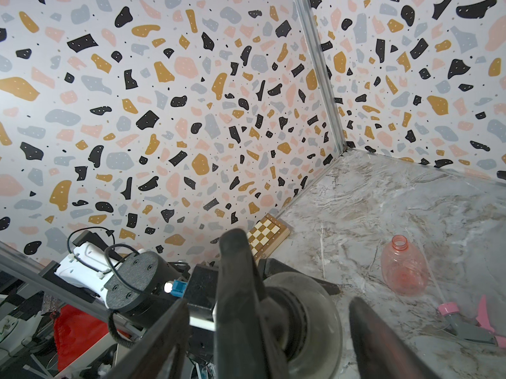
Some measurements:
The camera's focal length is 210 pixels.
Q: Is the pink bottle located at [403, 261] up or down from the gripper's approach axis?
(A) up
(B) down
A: B
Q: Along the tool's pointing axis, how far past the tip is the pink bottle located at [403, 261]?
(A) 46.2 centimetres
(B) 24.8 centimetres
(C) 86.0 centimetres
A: B
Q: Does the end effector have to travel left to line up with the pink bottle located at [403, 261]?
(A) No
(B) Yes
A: A
